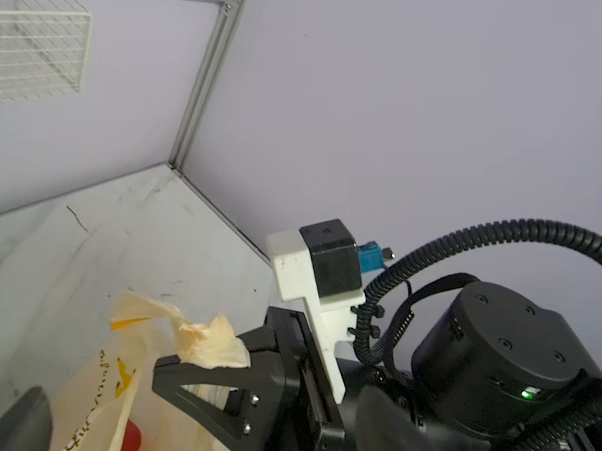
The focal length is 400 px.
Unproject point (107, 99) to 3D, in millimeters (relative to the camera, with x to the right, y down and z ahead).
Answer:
(-344, -210, 641)

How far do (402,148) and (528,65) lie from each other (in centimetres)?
19.4

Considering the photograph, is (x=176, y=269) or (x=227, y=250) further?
(x=227, y=250)

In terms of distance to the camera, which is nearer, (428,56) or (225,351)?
(225,351)

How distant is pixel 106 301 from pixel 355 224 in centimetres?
46.6

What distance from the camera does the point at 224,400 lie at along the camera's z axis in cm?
26.2

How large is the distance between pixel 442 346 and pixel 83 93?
23.87 inches

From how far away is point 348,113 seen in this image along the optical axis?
735 mm

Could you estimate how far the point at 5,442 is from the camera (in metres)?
0.068

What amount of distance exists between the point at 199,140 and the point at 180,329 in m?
0.746

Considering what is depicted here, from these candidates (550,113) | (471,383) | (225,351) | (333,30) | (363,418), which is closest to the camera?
(363,418)

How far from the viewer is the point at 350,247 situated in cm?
23.1

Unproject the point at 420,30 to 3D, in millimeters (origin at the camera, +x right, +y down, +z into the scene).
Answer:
(176, -283, 649)

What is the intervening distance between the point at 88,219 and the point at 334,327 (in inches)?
22.77

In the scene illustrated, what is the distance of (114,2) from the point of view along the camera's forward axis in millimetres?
533

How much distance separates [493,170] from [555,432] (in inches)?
19.24

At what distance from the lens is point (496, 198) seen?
0.687 meters

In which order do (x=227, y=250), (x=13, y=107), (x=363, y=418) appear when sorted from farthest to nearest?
(x=227, y=250) → (x=13, y=107) → (x=363, y=418)

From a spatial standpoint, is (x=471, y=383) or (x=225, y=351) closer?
(x=225, y=351)

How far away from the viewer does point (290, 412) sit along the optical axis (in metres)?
0.248

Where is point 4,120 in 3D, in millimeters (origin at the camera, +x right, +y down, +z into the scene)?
(-433, -142, 494)

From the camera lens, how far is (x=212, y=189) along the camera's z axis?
922 mm

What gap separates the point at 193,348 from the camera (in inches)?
8.16
